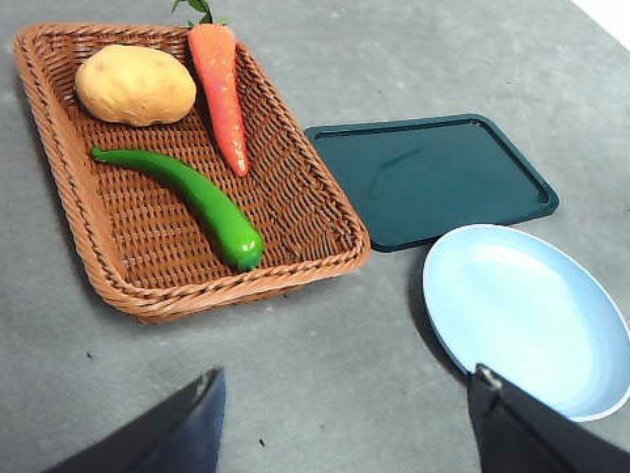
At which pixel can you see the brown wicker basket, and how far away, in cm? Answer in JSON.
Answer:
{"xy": [68, 205], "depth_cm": 37.8}

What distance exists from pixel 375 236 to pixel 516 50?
52.1cm

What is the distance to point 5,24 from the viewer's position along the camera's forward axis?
0.58 meters

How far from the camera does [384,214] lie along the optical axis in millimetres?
555

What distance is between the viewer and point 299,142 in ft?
1.62

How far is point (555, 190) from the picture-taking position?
2.220ft

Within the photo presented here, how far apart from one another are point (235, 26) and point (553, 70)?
48.5 cm

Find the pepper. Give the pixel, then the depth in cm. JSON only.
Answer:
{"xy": [190, 199], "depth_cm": 45.6}

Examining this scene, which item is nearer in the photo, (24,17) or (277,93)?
(277,93)

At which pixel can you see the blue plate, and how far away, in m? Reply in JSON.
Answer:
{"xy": [529, 319], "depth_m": 0.521}

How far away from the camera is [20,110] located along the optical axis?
0.51 m

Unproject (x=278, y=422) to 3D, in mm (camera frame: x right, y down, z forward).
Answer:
(-24, 122, 387)

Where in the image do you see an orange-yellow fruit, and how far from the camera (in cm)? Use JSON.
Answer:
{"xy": [132, 83], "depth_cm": 48.2}

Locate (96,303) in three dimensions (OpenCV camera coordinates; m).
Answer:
(-0.146, 0.045, 0.408)

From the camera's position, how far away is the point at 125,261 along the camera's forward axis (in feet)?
1.39

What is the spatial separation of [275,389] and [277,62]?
1.331ft

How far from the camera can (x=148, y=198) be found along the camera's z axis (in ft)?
1.55

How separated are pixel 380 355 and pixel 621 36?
1.24 meters

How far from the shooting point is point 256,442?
0.37 meters

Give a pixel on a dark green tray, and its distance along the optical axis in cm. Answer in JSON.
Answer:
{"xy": [430, 176], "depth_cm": 61.5}

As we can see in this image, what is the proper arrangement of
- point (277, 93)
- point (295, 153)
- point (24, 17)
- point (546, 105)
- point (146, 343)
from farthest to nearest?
point (546, 105) → point (24, 17) → point (277, 93) → point (295, 153) → point (146, 343)

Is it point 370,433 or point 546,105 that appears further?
point 546,105
